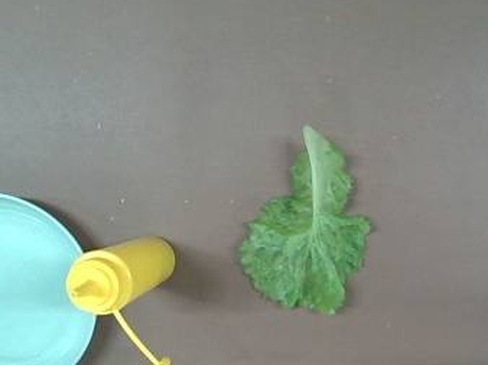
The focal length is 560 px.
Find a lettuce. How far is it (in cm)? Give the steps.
Pixel: (311, 234)
Opposite edges: (276, 301), (349, 172)
Size in pixels = √((349 - 276)² + (301 - 172)²) = 148 px
Actual size ≈ 14.2 cm
Distance from the camera = focal length · actual size / size in pixels = 560 · 14.2 / 148 = 53.7 cm
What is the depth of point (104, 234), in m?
0.538
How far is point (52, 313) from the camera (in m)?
0.543
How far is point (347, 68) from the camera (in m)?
0.517
